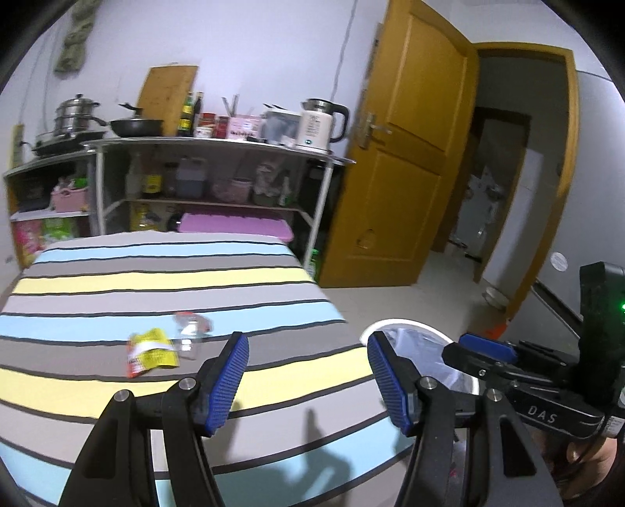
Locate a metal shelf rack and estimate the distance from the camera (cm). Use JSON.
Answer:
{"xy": [220, 141], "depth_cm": 76.2}

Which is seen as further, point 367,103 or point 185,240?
point 367,103

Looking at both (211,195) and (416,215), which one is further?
(416,215)

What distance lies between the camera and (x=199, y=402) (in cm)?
6.6

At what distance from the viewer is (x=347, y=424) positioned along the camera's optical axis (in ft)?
0.672

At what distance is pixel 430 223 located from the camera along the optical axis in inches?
57.43

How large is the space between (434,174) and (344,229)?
69.5 cm

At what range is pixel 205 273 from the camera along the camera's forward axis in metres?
0.375

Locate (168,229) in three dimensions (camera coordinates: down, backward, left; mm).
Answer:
(-241, -1148, 782)

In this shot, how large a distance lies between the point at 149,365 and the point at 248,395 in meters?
0.109

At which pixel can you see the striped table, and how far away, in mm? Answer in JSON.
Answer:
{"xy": [117, 280], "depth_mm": 292}

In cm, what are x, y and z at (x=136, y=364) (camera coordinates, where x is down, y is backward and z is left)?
(9.4, -18.5, 17.7)

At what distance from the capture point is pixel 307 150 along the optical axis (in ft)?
2.897

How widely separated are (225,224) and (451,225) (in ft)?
9.082

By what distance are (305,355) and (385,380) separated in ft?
0.670

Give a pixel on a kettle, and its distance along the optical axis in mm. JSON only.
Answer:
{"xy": [318, 124], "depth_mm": 840}

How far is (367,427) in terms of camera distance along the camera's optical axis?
204mm

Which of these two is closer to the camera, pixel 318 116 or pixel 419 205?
pixel 318 116

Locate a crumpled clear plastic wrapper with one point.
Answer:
[191, 328]

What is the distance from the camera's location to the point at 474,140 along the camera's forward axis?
2144mm

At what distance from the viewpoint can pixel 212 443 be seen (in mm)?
158
